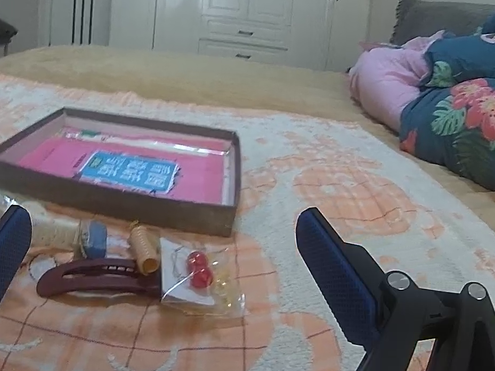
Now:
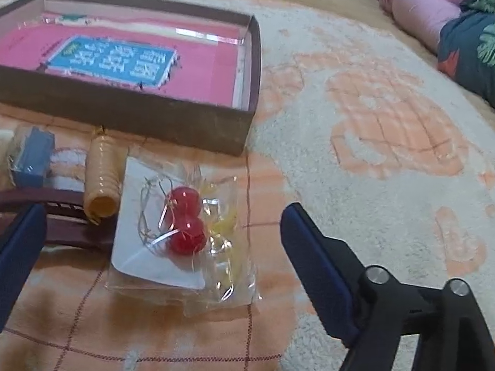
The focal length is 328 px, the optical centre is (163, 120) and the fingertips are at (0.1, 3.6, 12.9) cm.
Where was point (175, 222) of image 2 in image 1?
[194, 269]
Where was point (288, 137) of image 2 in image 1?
[263, 222]
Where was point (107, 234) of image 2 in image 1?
[153, 281]
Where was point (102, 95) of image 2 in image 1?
[129, 198]
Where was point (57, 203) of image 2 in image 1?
[116, 266]
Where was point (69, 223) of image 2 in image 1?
[124, 278]
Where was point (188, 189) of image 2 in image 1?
[200, 252]
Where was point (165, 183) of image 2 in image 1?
[186, 251]
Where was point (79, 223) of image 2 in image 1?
[131, 278]
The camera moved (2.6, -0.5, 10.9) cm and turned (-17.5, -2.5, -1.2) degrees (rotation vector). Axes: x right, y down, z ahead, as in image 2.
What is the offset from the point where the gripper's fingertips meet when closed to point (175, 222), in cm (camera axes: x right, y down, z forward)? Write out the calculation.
Match in image 1: (194, 269)
Lens distortion: too large to triangulate
Depth ≈ 13.4 cm
Right of the camera = (x − centre x) × depth / focal length = (175 − 163) × 13.4 / 328 = 0.5 cm
Down from the camera = (y − centre y) × depth / focal length = (222 − 120) × 13.4 / 328 = 4.2 cm
From the fingertips = (right, down, depth) − fingertips = (0.5, 4.2, 13.4) − (0.1, 3.6, 12.9) = (0.4, 0.6, 0.5) cm
Would the fingertips close on that exact spot? yes
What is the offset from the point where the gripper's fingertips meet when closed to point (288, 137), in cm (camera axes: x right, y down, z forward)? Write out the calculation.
Match in image 1: (263, 222)
Lens distortion: too large to triangulate
Depth ≈ 24.7 cm
Right of the camera ≈ 9.9 cm
Down from the camera ≈ 1.4 cm
From the fingertips = (right, down, depth) − fingertips = (9.9, 1.4, 24.7) − (0.1, 3.6, 12.9) = (9.8, -2.2, 11.8) cm
Would the fingertips close on that exact spot? no
